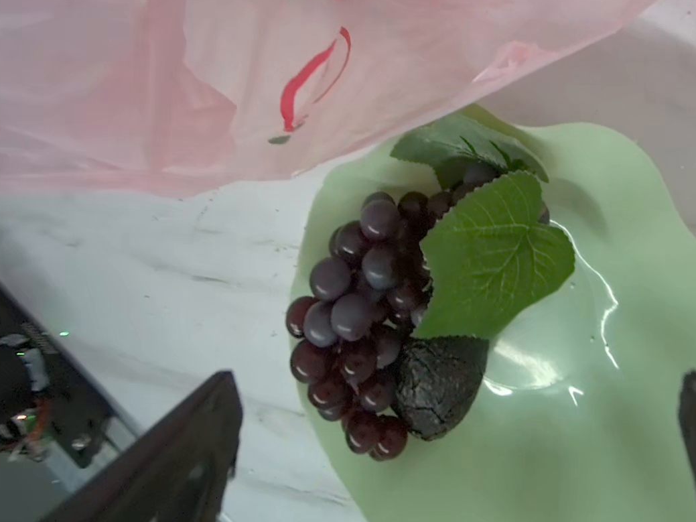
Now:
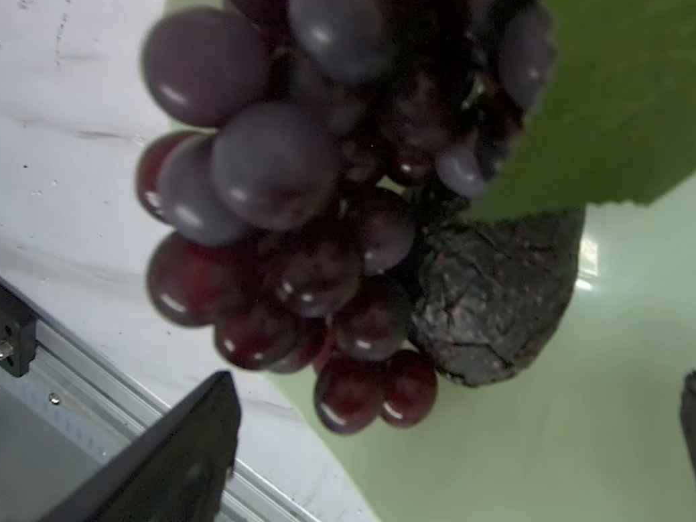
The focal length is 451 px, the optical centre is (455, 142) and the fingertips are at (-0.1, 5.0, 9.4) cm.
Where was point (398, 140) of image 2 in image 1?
[394, 304]
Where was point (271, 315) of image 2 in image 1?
[334, 383]
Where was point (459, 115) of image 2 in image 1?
[420, 294]
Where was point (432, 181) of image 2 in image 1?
[409, 322]
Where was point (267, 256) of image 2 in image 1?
[339, 354]
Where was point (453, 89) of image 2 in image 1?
[418, 285]
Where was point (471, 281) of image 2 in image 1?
[424, 373]
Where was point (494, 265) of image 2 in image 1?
[435, 365]
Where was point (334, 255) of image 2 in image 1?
[365, 355]
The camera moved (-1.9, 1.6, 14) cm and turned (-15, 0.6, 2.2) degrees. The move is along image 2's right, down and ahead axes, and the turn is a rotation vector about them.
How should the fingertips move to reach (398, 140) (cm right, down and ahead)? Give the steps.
Match in image 1: (394, 304)
Lens distortion: small, but non-square pixels can throw off triangulation
Depth ≈ 9.0 cm
Right of the camera = (x - centre x) × depth / focal length = (398 - 455) × 9.0 / 451 = -1.1 cm
Down from the camera = (y - centre y) × depth / focal length = (140 - 142) × 9.0 / 451 = 0.0 cm
From the fingertips = (right, down, depth) - fingertips = (-1.1, 0.0, 9.0) - (-0.1, 5.0, 9.4) = (-1.0, -5.0, -0.4) cm
Would the fingertips close on that exact spot? no
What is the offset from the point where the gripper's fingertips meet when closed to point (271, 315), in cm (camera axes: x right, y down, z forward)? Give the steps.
Match in image 1: (334, 383)
Lens distortion: small
Without the rotation = (334, 383) rotated by (15, -0.6, -2.2) degrees = (347, 252)
Parallax in x = 347 - 271 = 76 px
Pixels from centre = 347 - 455 = -108 px
Depth = (focal length × move right - pixels from centre × move ahead) / parallax = (451 × (-1.9) - (-108) × 14) / 76 = (-856.9 - (-1512)) / 76 = 655.1 / 76 = 8.6 cm
Right of the camera ≈ -3.5 cm
Down from the camera ≈ 3.1 cm
From the fingertips = (right, down, depth) - fingertips = (-3.5, 3.1, 8.6) - (-0.1, 5.0, 9.4) = (-3.4, -1.9, -0.8) cm
Would the fingertips close on that exact spot? no
